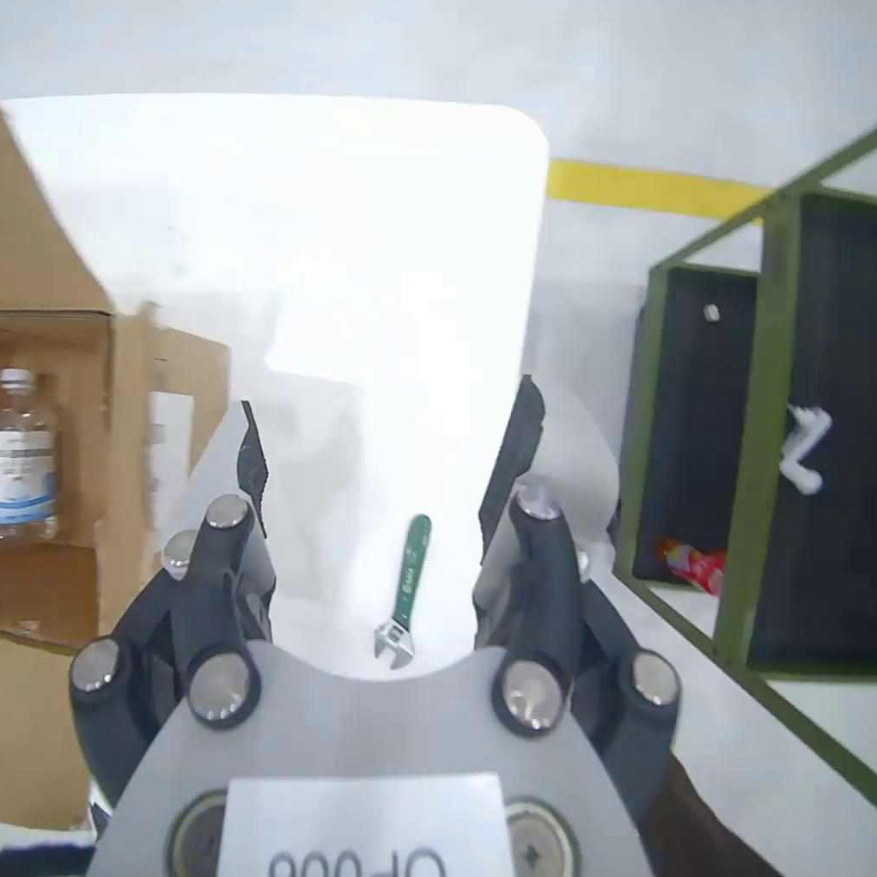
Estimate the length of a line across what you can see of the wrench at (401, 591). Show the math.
True size ≈ 13.4 cm
Endpoints: (393, 653), (411, 520)
Size in the image = sqrt((411 - 393)^2 + (653 - 520)^2) = 134 px
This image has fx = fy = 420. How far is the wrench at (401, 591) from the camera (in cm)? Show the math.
Depth = focal length * true size / size in the image = 420 * 13.4 / 134 = 42.0 cm
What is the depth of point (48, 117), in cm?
44.4
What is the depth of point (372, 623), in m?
0.415
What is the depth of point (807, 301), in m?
0.519
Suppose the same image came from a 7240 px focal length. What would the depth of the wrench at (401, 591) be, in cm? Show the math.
Depth = focal length * true size / size in the image = 7240 * 13.4 / 134 = 724.0 cm
